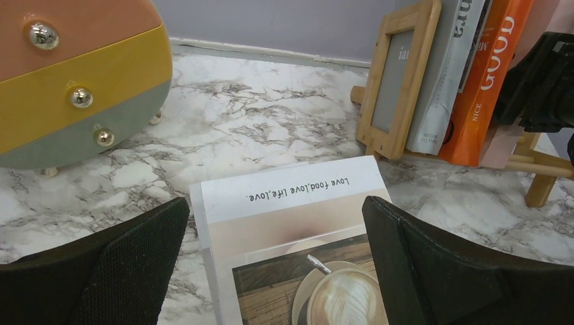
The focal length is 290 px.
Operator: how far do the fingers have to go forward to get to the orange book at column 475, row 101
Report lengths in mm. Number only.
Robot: 198
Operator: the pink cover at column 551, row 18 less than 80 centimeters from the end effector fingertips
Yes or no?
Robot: yes
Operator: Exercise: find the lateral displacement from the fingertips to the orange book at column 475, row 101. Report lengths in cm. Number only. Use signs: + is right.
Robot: +23.1
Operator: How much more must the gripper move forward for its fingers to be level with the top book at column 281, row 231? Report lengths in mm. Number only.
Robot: 22
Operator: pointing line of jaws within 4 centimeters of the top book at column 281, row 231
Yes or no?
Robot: no
